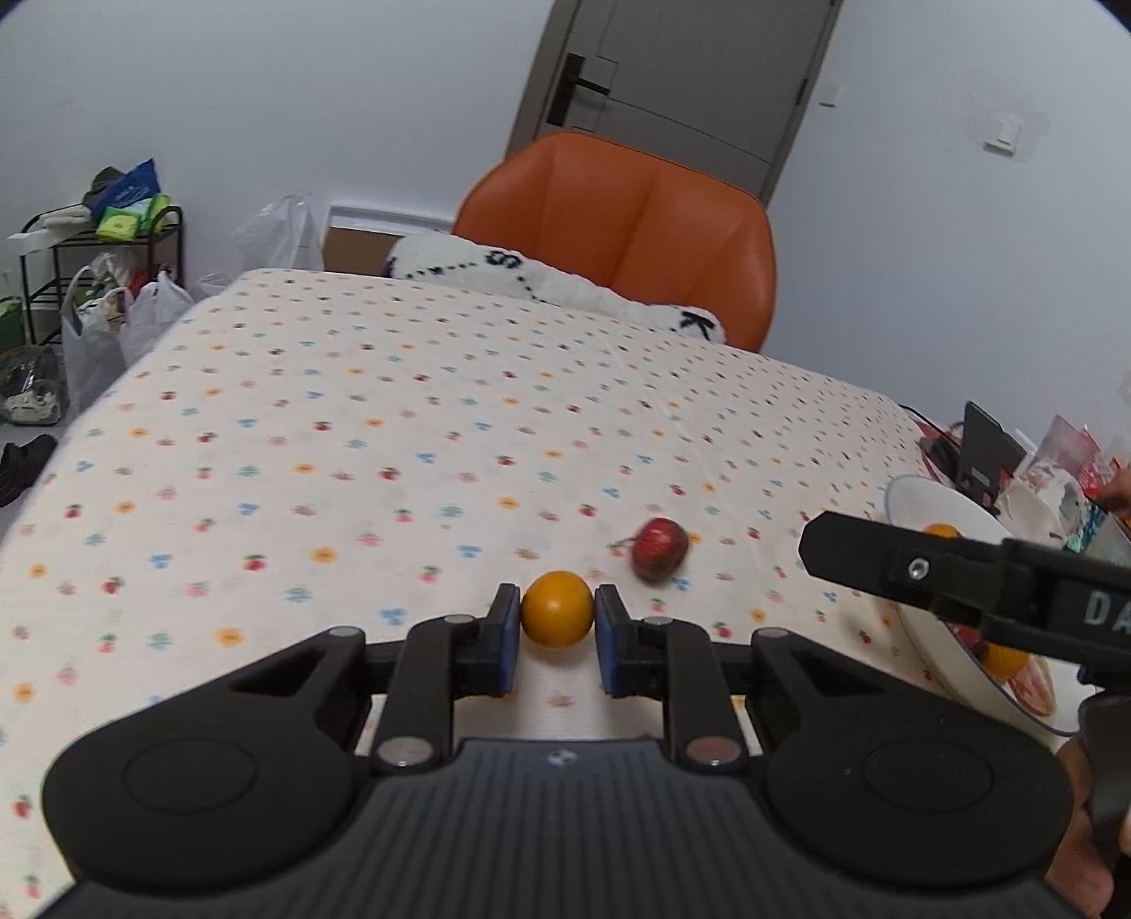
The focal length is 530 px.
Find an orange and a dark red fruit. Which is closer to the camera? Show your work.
Orange: pixel (559, 601), depth ≈ 15.0 cm
Dark red fruit: pixel (661, 543), depth ≈ 20.5 cm
Compare the depths: 15.0 < 20.5
Closer to the camera: orange
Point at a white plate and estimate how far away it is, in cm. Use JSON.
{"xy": [917, 502], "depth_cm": 28.9}
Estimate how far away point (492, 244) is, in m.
0.719
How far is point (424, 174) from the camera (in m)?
1.371
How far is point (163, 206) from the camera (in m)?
1.102
